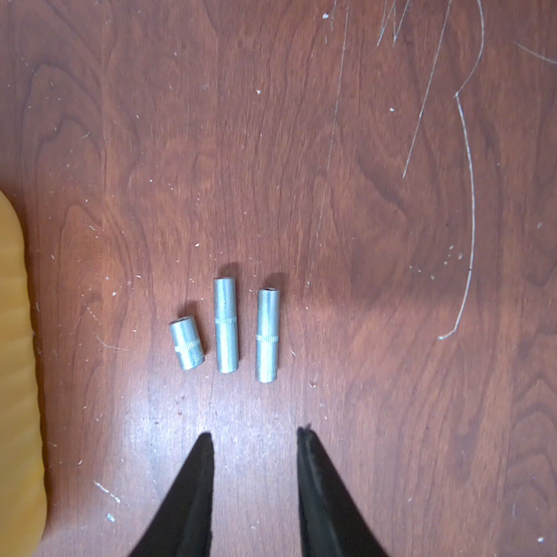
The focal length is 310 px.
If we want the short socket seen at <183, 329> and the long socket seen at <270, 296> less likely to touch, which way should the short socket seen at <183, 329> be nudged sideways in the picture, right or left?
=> left
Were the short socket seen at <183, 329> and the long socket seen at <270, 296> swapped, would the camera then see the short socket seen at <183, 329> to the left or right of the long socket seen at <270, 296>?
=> right
